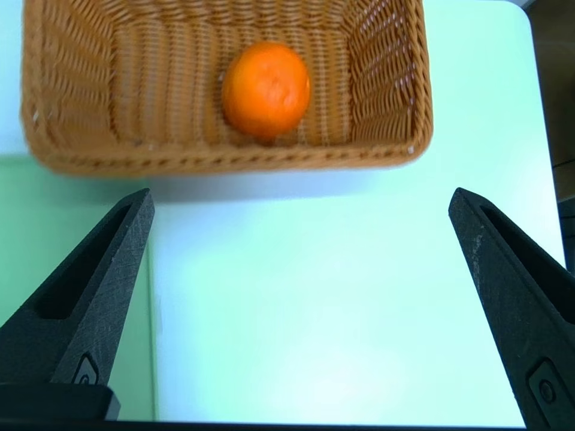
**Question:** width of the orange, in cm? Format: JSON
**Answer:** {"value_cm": 6.8}

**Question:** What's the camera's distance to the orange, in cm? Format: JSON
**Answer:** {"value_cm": 28.6}

